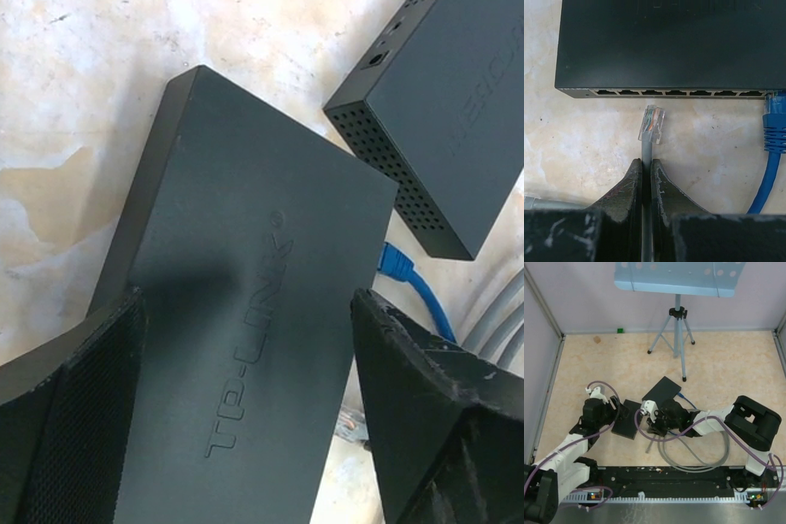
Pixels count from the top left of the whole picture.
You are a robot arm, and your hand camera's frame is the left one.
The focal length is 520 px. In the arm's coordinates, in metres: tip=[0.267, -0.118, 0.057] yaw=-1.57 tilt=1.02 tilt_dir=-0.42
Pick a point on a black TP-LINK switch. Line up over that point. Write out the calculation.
Black TP-LINK switch: pixel (246, 249)
Going straight down, the gripper lands at: (210, 295)
Error right in the picture ≈ 0.014 m
Error up in the picture ≈ 0.016 m
Picture right, in the arm's axes = (cos(yaw), sin(yaw)) = (cos(-1.57), sin(-1.57)) = (0.001, -1.000)
Picture up, in the arm's axes = (-sin(yaw), cos(yaw)) = (1.000, 0.001)
Move = error right × picture right + error up × picture up = 0.014 × (0.001, -1.000) + 0.016 × (1.000, 0.001) = (0.016, -0.014) m
New position = tip + move = (0.267, -0.118) + (0.016, -0.014) = (0.283, -0.132) m
Distance to move = √(0.016² + (-0.014)²) = 0.021 m
Lined up before moving (within 0.02 m)? 0.021 ≥ 0.02, so no
